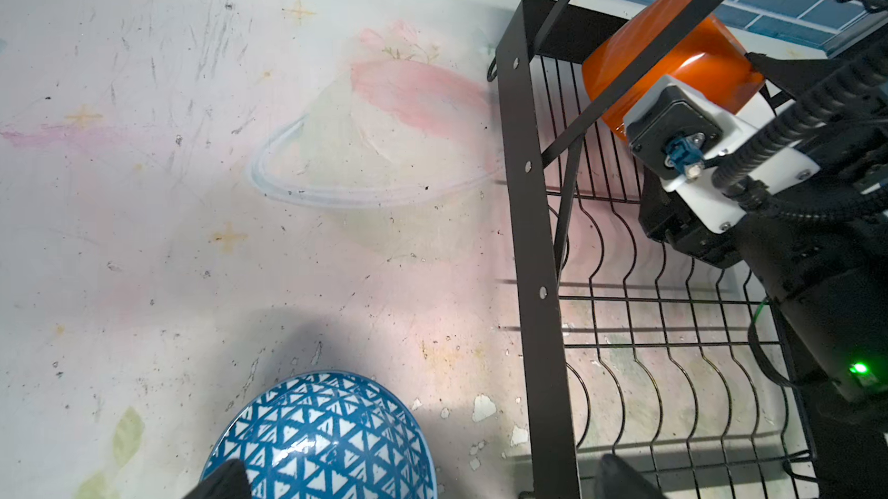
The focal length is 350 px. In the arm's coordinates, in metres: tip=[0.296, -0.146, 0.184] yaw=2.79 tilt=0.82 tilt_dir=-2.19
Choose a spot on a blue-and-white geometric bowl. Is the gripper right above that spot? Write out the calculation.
Blue-and-white geometric bowl: pixel (328, 440)
Where the gripper would land: (362, 416)
Error right in the image ≈ -0.020 m
Error up in the image ≈ -0.014 m
Image right, in the arm's axes = (cos(yaw), sin(yaw)) = (cos(2.79), sin(2.79)) = (-0.939, 0.344)
Image up, in the arm's axes = (-sin(yaw), cos(yaw)) = (-0.344, -0.939)
Move = error right × image right + error up × image up = -0.020 × (-0.939, 0.344) + (-0.014) × (-0.344, -0.939) = (0.024, 0.006) m
Goal = tip + move = (0.296, -0.146) + (0.024, 0.006) = (0.320, -0.140) m
Length of the move = √(0.024² + 0.006²) = 0.025 m
Lined up (within 0.02 m)? 0.025 ≥ 0.02, so no
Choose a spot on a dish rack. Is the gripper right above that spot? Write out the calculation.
Dish rack: pixel (633, 333)
Where the gripper would land: (362, 416)
Error right in the image ≈ 0.244 m
Error up in the image ≈ 0.058 m
Image right, in the arm's axes = (cos(yaw), sin(yaw)) = (cos(2.79), sin(2.79)) = (-0.939, 0.344)
Image up, in the arm's axes = (-sin(yaw), cos(yaw)) = (-0.344, -0.939)
Move = error right × image right + error up × image up = 0.244 × (-0.939, 0.344) + 0.058 × (-0.344, -0.939) = (-0.249, 0.029) m
Goal = tip + move = (0.296, -0.146) + (-0.249, 0.029) = (0.047, -0.117) m
Length of the move = √((-0.249)² + 0.029²) = 0.251 m
Lined up (within 0.02 m)? 0.251 ≥ 0.02, so no
